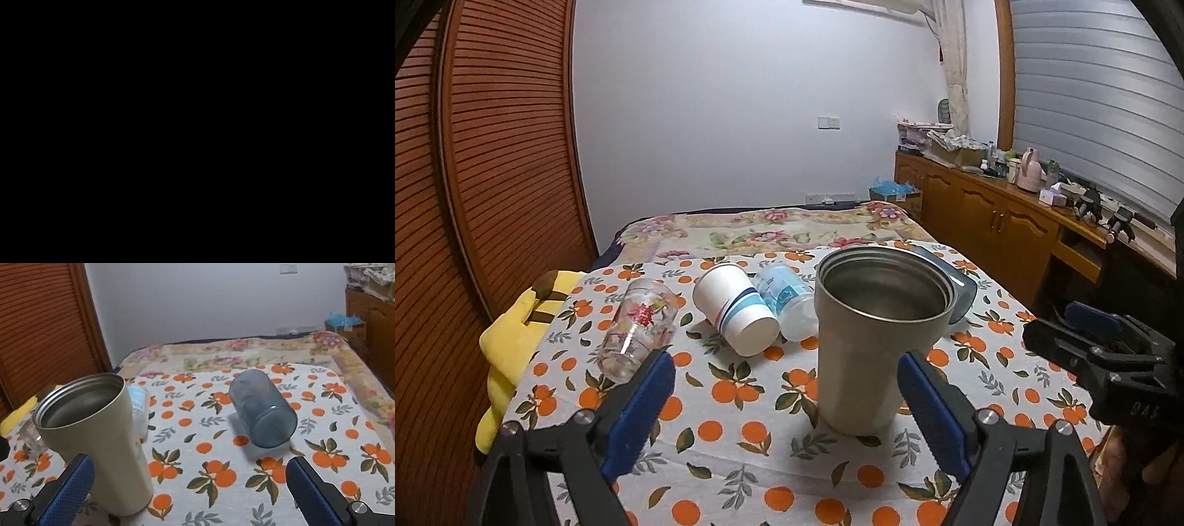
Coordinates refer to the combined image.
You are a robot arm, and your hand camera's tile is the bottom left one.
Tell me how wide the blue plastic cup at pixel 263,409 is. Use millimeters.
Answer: Probably around 60mm.
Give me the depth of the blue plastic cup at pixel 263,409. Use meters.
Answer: 0.255m or so.
